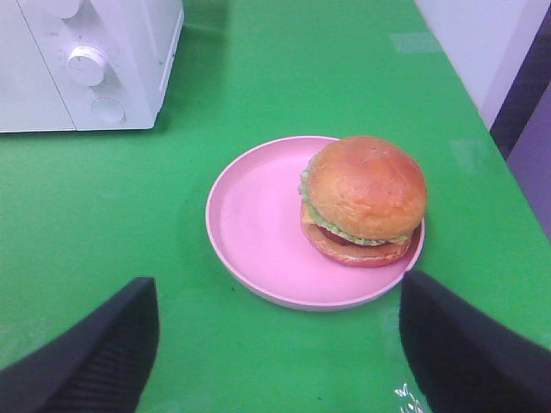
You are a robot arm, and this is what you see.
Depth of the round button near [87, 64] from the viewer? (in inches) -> Seen from the camera, the round button near [87, 64] lies at a depth of 17 in.
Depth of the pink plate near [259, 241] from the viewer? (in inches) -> Seen from the camera, the pink plate near [259, 241] lies at a depth of 16 in.
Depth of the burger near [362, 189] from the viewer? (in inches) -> Seen from the camera, the burger near [362, 189] lies at a depth of 13 in.
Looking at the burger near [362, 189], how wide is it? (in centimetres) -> Width-wise, the burger near [362, 189] comes in at 10 cm.
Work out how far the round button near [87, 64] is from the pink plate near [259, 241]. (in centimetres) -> The real-world distance between the round button near [87, 64] and the pink plate near [259, 241] is approximately 24 cm.
